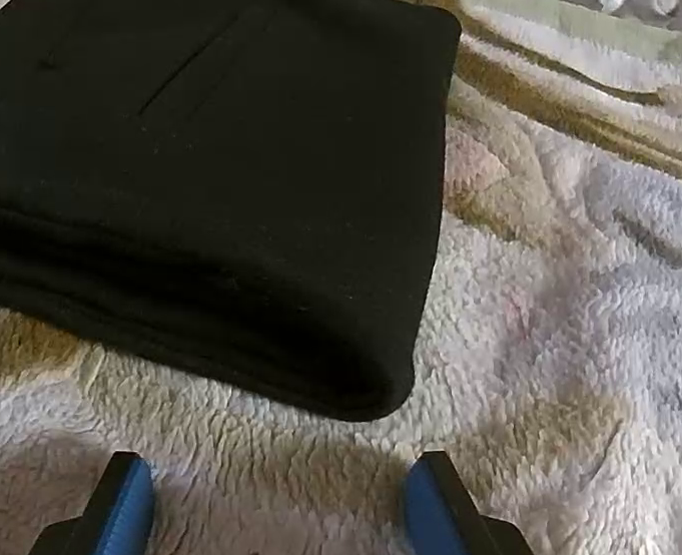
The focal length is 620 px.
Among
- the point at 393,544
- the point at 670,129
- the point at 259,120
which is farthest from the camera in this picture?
the point at 670,129

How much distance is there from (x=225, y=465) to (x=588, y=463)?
0.08 m

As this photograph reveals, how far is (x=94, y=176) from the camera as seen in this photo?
0.14 meters

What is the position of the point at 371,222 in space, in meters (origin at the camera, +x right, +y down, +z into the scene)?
(0.007, -0.012, 0.139)

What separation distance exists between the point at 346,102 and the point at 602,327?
0.09 m

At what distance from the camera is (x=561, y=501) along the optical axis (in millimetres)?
114

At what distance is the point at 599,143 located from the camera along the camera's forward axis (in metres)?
0.23

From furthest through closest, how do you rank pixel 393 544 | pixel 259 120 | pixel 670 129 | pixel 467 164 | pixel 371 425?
pixel 670 129
pixel 467 164
pixel 259 120
pixel 371 425
pixel 393 544

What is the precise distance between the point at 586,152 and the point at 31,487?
0.21 metres

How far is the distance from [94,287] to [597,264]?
0.449ft

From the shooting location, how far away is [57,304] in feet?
0.45

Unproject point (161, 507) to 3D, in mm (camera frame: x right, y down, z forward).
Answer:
(-35, 45, 112)

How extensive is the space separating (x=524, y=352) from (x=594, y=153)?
11.3 centimetres

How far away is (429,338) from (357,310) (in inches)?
1.48

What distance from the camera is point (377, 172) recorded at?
6.02 inches

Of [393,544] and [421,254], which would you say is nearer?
[393,544]

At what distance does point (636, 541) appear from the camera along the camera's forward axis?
10.7 centimetres

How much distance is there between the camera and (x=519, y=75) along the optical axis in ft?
0.89

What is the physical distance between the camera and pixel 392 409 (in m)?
0.12

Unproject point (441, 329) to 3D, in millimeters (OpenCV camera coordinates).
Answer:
(25, 13, 152)

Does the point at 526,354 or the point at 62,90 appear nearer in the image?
the point at 526,354

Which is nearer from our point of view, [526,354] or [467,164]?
[526,354]

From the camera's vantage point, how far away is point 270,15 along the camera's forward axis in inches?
8.60
